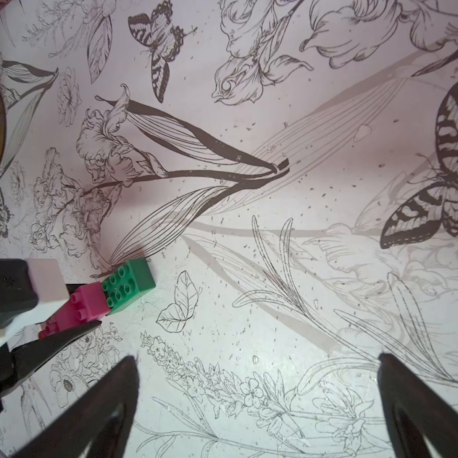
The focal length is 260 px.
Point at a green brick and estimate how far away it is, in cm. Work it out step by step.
Pixel: (129, 282)
Opposite edges: (107, 298), (149, 268)
Span in pixels = sqrt((149 - 107)**2 + (298 - 268)**2) = 52 px
True span ~ 5.1 cm
Distance = focal length * true span / span in pixels = 260 * 5.1 / 52 = 25.5 cm
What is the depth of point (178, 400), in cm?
24.7
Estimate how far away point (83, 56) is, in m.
0.302
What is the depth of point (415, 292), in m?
0.151
